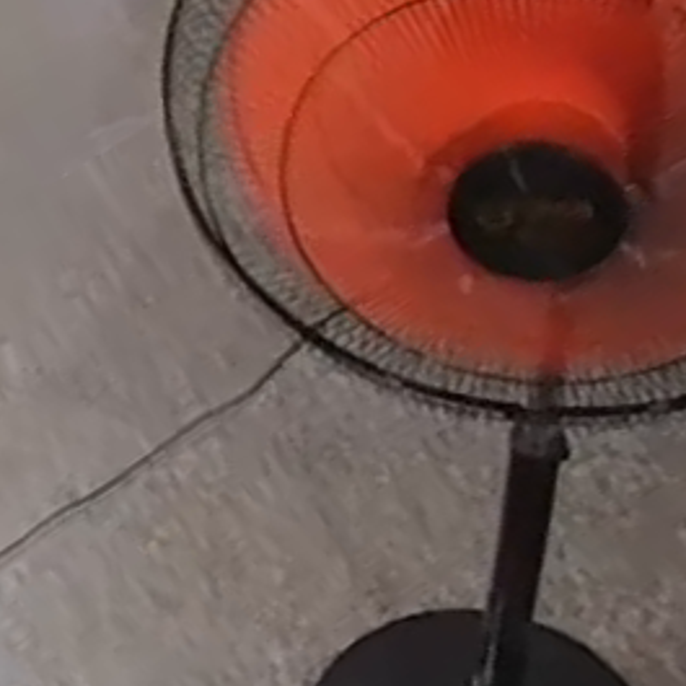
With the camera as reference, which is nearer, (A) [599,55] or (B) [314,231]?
(A) [599,55]

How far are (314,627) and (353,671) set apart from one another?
150mm

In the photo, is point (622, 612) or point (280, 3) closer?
point (280, 3)

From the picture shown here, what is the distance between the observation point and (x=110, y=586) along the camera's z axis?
188.4 cm

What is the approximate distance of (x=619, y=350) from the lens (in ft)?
3.312

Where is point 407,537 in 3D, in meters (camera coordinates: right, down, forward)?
(0.085, 0.254, 1.991)

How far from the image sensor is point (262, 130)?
3.356 ft

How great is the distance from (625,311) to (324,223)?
0.695 ft

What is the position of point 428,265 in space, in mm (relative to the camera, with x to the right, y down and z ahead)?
(57, -51, 1015)

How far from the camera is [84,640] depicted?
1828 mm

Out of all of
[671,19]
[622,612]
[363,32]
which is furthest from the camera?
[622,612]

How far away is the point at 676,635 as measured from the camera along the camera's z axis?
1885 mm

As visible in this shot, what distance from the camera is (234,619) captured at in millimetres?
1899

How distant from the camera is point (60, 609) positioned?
6.059 feet

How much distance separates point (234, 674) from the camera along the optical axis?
1.844 metres

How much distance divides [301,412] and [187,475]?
0.602ft

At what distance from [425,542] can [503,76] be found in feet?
3.662

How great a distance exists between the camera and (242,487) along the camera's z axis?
6.788ft

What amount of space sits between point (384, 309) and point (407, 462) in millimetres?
988

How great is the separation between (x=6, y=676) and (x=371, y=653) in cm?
43.0

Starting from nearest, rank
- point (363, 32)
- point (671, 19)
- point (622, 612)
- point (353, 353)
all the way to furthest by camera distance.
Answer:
point (671, 19), point (363, 32), point (353, 353), point (622, 612)

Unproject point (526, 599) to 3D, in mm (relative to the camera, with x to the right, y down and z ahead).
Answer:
(213, 297, 1761)

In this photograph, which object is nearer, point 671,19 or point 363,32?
point 671,19
